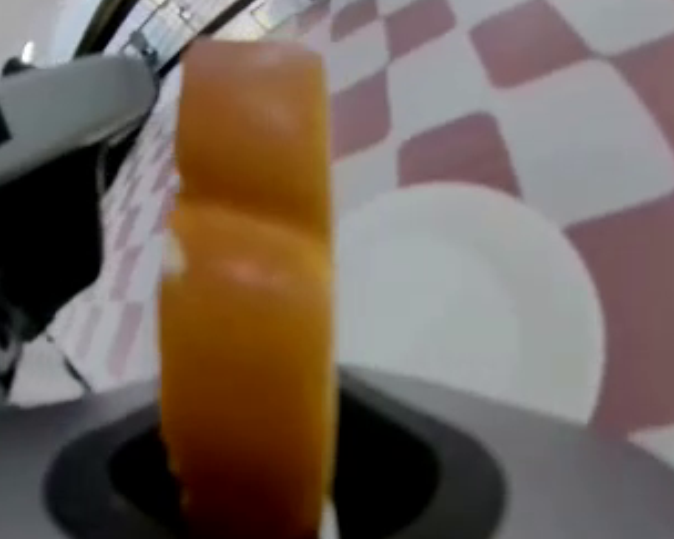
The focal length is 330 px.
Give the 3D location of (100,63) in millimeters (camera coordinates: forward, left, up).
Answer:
(92, 89, 77)

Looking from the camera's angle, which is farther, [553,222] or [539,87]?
[539,87]

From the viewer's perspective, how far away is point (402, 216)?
19.8cm

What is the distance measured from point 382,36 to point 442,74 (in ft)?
0.324

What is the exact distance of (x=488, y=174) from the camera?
0.182m

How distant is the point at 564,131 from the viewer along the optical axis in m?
0.163

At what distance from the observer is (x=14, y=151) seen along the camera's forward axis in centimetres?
7.6

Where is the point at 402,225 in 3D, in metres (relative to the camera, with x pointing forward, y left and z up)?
(0.196, -0.039, 0.025)

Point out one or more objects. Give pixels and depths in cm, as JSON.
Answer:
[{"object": "plate", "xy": [477, 287], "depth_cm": 16.4}]

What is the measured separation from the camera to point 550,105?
0.171 m

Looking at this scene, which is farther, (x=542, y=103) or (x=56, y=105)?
(x=542, y=103)

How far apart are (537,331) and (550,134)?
0.353 ft

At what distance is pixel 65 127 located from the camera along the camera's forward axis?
0.289 feet

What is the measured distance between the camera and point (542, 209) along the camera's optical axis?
160 millimetres

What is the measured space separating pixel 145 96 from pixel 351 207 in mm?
150

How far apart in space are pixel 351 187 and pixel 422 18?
182mm

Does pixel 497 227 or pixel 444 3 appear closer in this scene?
pixel 497 227

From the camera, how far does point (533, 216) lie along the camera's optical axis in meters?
0.158
